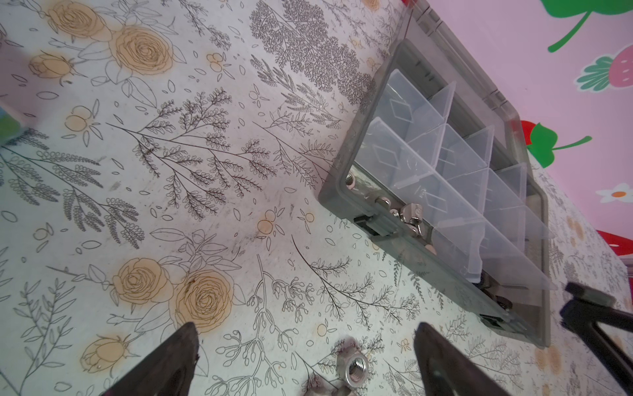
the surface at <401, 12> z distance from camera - 345 millimeters
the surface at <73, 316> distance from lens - 127 millimeters
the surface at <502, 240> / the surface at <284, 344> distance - 238 millimeters
